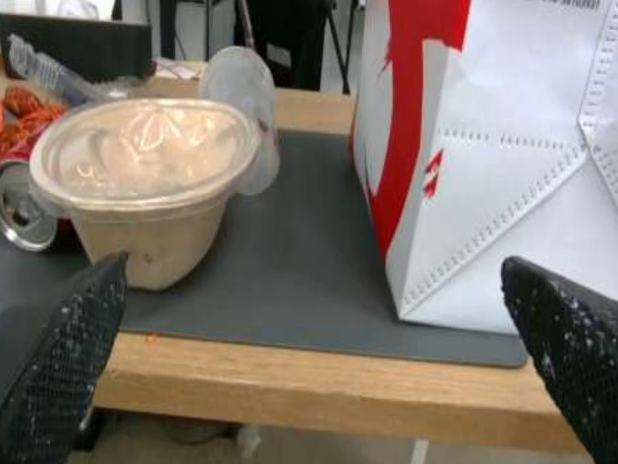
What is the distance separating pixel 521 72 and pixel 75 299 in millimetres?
239

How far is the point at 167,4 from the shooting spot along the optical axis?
1.407 meters

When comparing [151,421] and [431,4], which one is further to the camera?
[151,421]

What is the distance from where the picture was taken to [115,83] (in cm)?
74.7

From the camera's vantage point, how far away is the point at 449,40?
246mm

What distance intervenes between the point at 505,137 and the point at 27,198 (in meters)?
0.320

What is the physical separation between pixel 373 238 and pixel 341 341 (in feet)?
0.429

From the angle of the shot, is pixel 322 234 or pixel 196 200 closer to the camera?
pixel 196 200

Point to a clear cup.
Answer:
(245, 101)

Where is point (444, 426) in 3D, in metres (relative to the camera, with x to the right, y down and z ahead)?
(0.071, 0.077, 0.240)

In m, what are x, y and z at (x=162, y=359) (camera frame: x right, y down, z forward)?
(-0.082, 0.054, 0.245)

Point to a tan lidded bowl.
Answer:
[148, 180]

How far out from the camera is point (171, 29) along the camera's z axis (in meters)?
1.447

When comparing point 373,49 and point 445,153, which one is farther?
point 373,49

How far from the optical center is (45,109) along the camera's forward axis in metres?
0.504

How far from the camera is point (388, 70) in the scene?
33.8cm

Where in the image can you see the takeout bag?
(551, 124)

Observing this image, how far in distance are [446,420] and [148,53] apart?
0.726 metres

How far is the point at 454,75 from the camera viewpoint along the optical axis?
0.819 feet

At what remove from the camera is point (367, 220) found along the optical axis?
1.391ft
